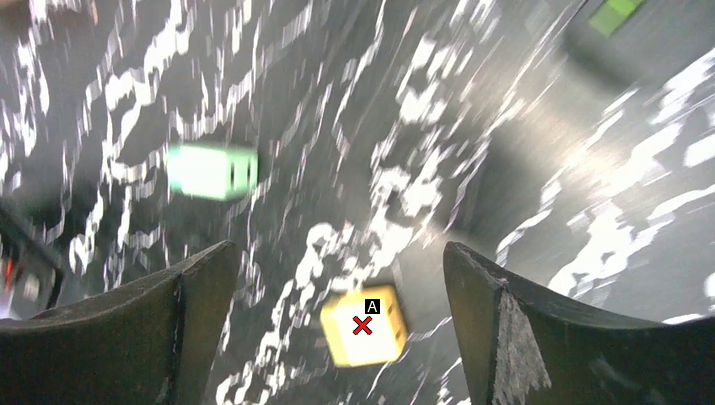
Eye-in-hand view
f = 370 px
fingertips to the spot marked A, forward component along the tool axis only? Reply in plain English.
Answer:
That'd be 0.3 inches.
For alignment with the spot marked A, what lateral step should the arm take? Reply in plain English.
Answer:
Approximately 0.4 inches to the right.
